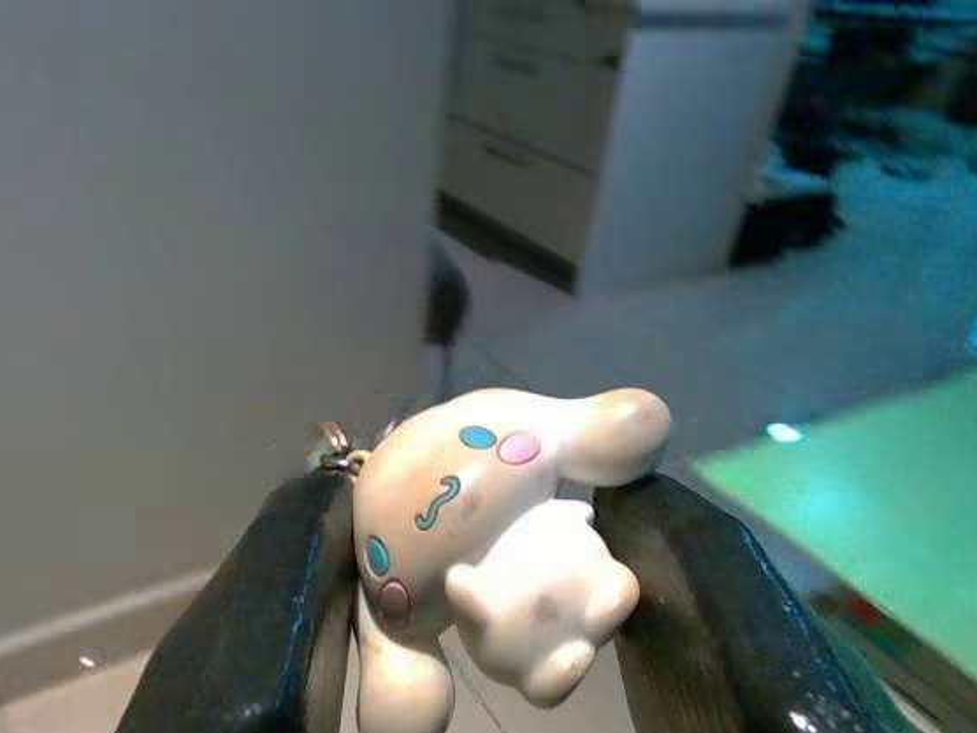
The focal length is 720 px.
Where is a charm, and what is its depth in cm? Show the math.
Location: (470, 544)
Edges: (361, 573), (631, 573)
Size in the image = 631 - 361 = 270 px
Actual size: about 3.1 cm
Distance = focal length * actual size / size in the image = 720 * 3.1 / 270 = 8.3 cm
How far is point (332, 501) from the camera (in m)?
0.085
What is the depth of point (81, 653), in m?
0.899
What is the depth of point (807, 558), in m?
0.398
